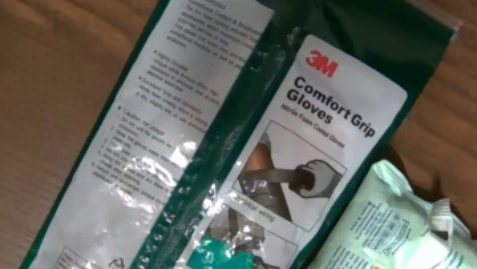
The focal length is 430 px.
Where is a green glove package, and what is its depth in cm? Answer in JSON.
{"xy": [282, 64], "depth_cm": 21.1}
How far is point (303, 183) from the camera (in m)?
0.22
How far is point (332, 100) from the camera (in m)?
0.21
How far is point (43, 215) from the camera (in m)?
0.24
